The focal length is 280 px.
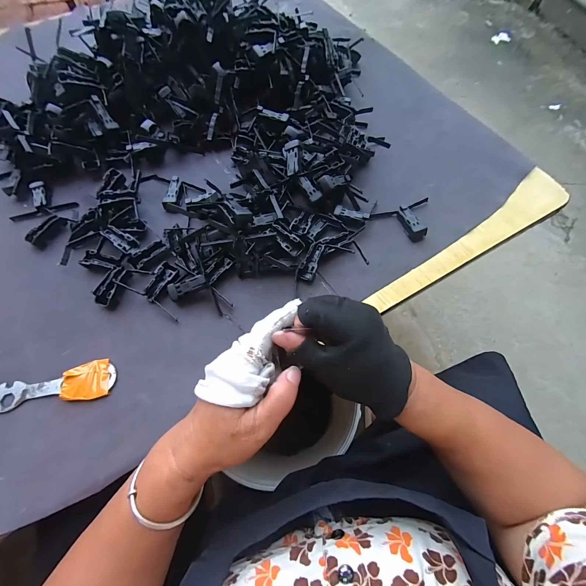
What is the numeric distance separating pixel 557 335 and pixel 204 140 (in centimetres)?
107.9

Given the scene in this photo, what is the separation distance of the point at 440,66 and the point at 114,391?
5.924 feet

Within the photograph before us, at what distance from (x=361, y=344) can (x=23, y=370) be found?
0.352m

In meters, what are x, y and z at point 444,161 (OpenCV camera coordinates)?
(0.222, -0.193, 0.407)

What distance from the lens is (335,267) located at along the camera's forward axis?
35.0 centimetres

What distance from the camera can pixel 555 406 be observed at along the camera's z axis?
772mm

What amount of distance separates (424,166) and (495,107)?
1235 mm

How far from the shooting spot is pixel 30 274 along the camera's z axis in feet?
1.111

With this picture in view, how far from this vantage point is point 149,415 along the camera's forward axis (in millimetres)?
278

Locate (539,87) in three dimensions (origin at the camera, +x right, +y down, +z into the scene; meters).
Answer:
(1.059, -0.882, 1.189)

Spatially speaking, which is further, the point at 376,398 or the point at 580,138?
the point at 580,138

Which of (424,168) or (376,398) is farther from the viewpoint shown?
(424,168)

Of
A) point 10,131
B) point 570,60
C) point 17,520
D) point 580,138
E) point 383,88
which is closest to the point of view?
point 17,520

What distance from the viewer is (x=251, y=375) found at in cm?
20.9

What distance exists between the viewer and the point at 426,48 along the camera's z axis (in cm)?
135.5

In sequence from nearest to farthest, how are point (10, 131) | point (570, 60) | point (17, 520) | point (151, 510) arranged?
point (151, 510), point (17, 520), point (10, 131), point (570, 60)

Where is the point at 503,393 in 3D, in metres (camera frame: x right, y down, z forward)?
(0.259, 0.123, 0.339)

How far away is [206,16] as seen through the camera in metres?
0.390

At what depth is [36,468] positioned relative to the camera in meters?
0.256

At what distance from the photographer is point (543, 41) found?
4.231 ft

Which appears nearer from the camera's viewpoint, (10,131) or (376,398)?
(376,398)

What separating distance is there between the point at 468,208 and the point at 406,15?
168.6 cm

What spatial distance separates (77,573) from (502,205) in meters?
0.586
